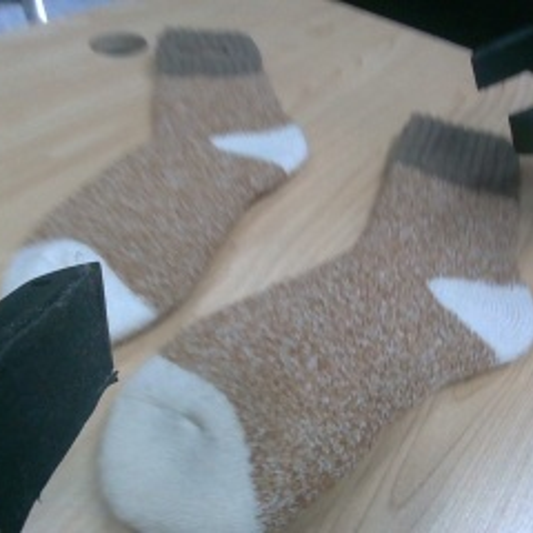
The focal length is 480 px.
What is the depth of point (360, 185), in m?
0.320
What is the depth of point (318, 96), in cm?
39.5
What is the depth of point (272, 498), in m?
0.183
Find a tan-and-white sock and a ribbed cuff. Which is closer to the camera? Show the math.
Tan-and-white sock: pixel (247, 418), depth ≈ 20.4 cm
Ribbed cuff: pixel (467, 156), depth ≈ 32.8 cm
Depths: 20.4 < 32.8
Answer: tan-and-white sock
